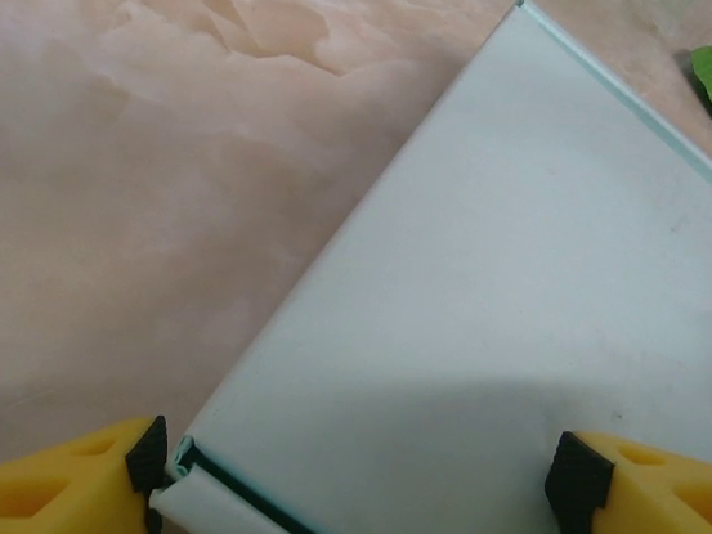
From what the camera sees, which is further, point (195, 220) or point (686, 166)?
point (686, 166)

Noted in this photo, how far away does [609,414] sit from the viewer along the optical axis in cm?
10.8

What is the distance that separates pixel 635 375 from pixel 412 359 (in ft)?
0.190

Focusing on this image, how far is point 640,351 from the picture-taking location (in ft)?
0.387

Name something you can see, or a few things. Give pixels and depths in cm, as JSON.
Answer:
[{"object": "paper box", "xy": [529, 282], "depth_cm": 11.3}]

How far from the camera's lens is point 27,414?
97 mm

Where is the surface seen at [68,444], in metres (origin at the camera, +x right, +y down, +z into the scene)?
(-0.047, 0.029, 0.082)

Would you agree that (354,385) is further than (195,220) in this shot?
No

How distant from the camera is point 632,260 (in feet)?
0.422

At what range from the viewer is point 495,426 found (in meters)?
0.096

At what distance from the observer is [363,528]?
0.080 metres

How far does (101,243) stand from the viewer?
0.373 feet

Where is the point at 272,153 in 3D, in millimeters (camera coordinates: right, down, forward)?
(-23, -31, 141)

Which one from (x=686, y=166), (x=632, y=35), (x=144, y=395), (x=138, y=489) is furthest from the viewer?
(x=632, y=35)

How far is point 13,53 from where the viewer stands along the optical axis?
0.122m

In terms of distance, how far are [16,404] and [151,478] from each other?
0.119 feet

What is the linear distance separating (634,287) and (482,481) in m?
0.067

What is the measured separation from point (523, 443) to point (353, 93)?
0.115 meters
